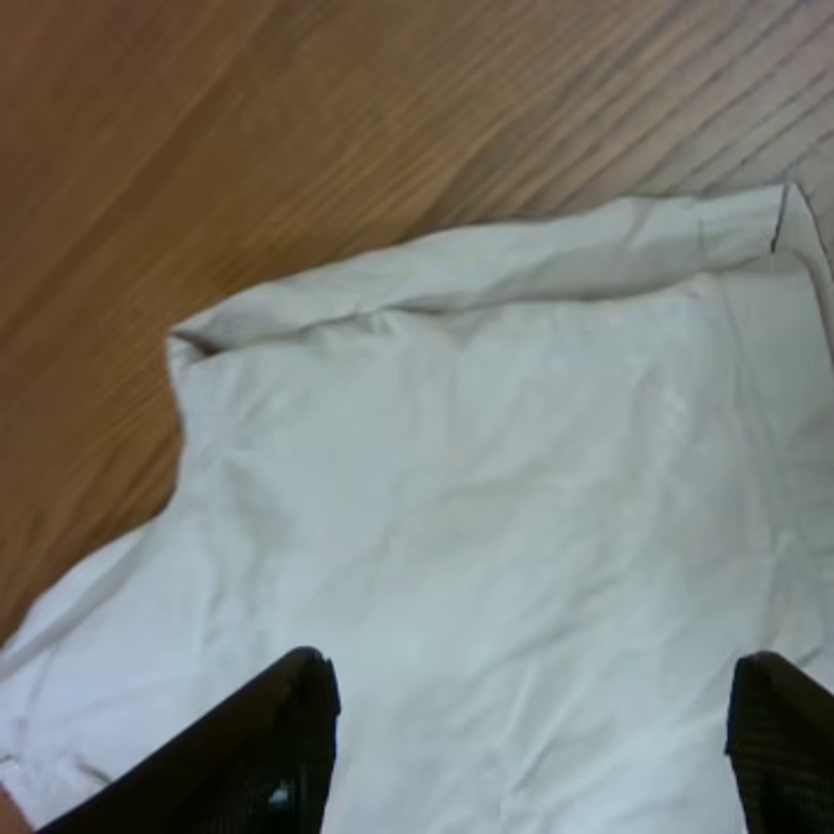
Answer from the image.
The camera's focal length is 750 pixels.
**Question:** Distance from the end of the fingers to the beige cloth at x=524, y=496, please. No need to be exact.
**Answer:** 9 in

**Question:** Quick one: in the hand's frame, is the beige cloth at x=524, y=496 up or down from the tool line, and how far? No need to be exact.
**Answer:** 4 in down

